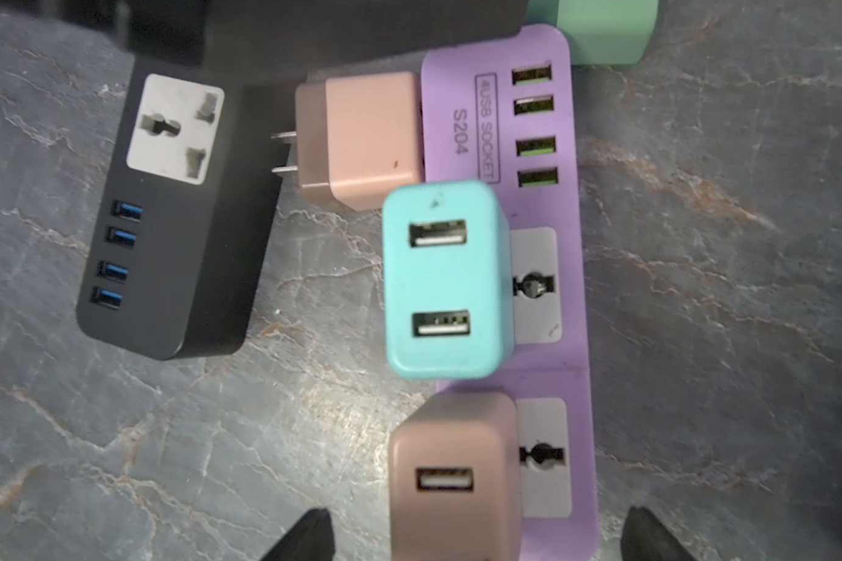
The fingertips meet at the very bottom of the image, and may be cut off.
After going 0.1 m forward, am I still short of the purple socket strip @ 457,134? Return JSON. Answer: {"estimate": false}
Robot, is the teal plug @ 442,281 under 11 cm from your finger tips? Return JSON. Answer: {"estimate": true}
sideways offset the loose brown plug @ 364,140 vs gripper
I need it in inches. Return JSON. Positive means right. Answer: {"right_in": -1.4}
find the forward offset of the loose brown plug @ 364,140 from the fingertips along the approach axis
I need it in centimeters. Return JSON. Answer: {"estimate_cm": 9.0}
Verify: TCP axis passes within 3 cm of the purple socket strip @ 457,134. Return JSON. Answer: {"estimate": false}
